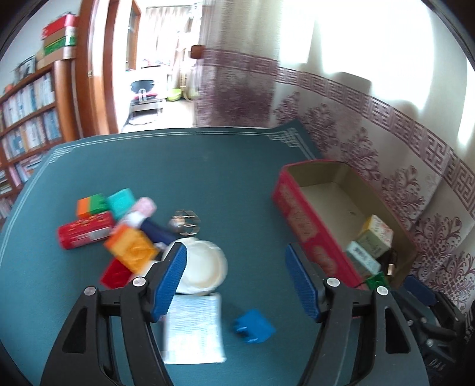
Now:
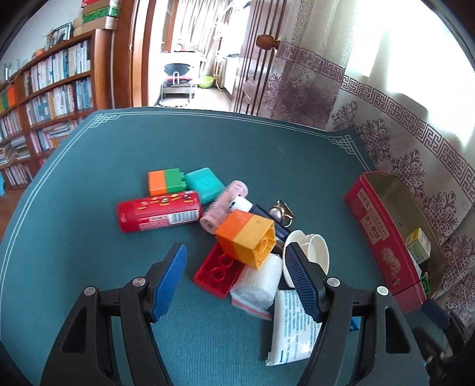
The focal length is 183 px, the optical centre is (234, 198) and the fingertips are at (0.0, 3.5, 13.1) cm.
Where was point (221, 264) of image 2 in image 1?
[120, 270]
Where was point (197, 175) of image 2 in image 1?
[117, 196]
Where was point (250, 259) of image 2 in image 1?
[129, 266]
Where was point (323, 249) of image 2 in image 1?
[211, 256]
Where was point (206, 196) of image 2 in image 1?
[119, 214]
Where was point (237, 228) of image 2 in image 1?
[114, 242]
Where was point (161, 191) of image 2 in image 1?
[85, 214]
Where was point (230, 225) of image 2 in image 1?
[112, 240]
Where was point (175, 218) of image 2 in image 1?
[95, 235]
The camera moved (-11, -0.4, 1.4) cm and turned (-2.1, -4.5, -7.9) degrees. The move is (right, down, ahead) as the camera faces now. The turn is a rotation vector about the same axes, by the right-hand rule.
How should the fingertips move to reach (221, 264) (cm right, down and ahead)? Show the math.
Same point in image 1: (120, 270)
Lens distortion: too large to triangulate
Depth ≈ 15.6 cm
Right of the camera ≈ -1.2 cm
Down from the camera ≈ 5.9 cm
From the fingertips = (right, down, depth) − fingertips = (-1.2, 5.9, 15.6) − (0.0, 3.5, 13.1) = (-1.2, 2.4, 2.5) cm
Between the fingers? no
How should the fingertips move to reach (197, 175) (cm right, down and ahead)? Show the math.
Same point in image 1: (117, 196)
Lens distortion: too large to triangulate
Depth ≈ 23.4 cm
Right of the camera ≈ -4.8 cm
Down from the camera ≈ -3.1 cm
From the fingertips = (right, down, depth) − fingertips = (-4.8, -3.1, 23.4) − (0.0, 3.5, 13.1) = (-4.8, -6.6, 10.3) cm
Between the fingers? no
